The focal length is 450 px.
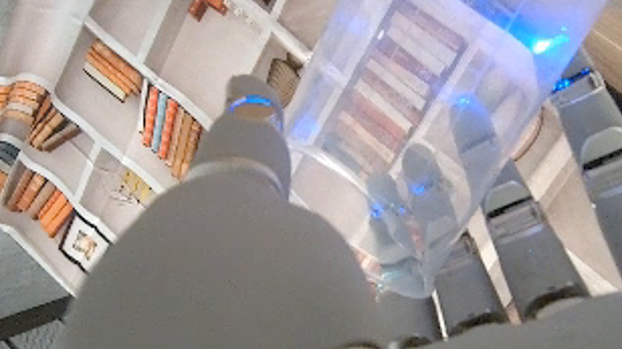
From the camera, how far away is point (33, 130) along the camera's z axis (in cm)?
99.7

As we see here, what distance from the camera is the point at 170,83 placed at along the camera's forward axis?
0.871 meters

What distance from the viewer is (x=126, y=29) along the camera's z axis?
2.940 feet

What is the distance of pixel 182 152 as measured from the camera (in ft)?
2.858

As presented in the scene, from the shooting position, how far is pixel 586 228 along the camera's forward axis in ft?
1.912

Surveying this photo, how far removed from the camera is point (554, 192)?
0.603m

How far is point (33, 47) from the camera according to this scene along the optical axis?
0.966 metres

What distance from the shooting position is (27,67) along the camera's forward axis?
979 mm
